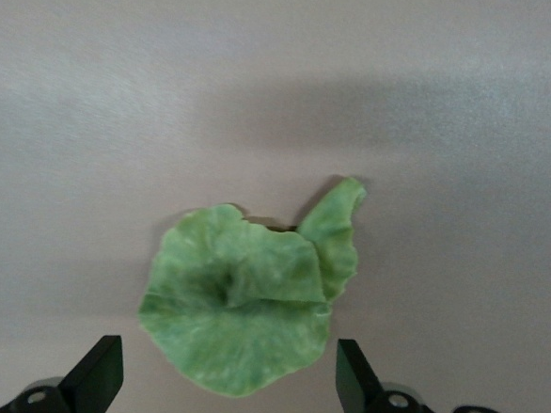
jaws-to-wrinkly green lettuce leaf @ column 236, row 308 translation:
Right 0.0 inches; up 0.3 inches; forward 1.8 inches
